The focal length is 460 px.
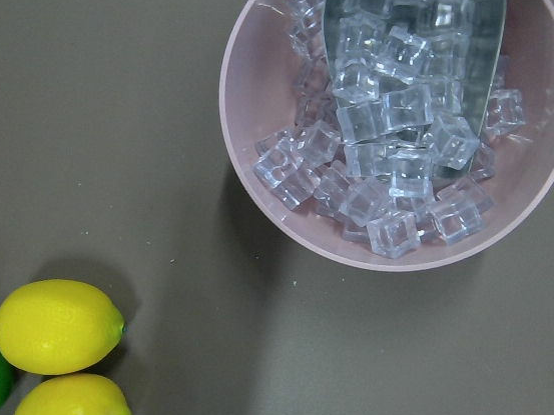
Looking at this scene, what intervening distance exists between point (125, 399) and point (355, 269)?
0.690 feet

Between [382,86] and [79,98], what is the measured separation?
24.6 centimetres

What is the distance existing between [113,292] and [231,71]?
0.676ft

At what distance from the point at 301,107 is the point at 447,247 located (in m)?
0.146

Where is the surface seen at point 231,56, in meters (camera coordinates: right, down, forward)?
(-0.026, -0.088, 0.272)

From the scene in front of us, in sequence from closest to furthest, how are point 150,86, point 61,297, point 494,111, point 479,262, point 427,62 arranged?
1. point 427,62
2. point 494,111
3. point 61,297
4. point 479,262
5. point 150,86

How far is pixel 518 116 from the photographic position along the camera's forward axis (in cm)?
29.6

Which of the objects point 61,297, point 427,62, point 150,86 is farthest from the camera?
point 150,86

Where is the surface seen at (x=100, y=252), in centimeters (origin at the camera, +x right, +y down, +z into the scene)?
(-14.2, 3.6, 37.4)

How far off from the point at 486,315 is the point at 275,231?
0.565ft

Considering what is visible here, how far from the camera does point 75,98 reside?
0.380 meters

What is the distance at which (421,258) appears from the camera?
0.269 meters

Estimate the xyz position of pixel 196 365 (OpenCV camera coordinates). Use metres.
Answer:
(-0.063, 0.125, 0.365)

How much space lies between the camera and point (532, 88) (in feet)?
0.943

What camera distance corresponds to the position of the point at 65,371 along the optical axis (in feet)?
1.072

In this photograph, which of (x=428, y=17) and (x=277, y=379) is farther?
(x=277, y=379)

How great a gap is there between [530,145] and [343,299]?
168 mm

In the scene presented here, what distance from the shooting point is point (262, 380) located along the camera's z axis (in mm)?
360

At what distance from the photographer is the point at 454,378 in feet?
1.141

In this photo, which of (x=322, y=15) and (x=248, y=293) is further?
(x=248, y=293)

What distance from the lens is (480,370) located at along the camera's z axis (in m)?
0.346

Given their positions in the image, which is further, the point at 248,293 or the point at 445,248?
the point at 248,293

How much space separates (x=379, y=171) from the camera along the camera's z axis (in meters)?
0.276
